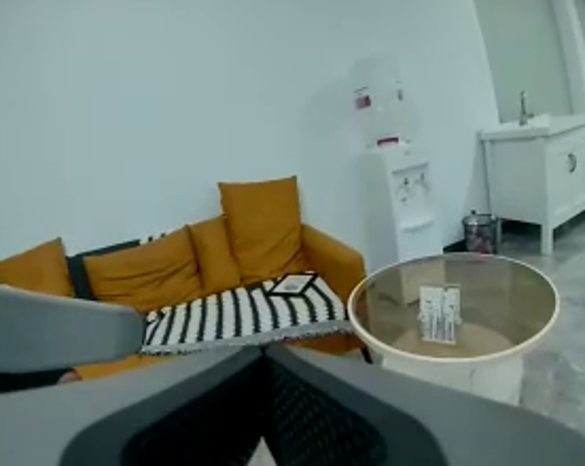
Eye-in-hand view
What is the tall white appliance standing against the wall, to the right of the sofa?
A water dispenser

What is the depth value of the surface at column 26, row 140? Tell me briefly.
Approximately 1.22 metres.

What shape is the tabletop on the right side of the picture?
Round

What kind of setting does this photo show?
It shows an indoor seating area with a sofa against a plain, pale wall.

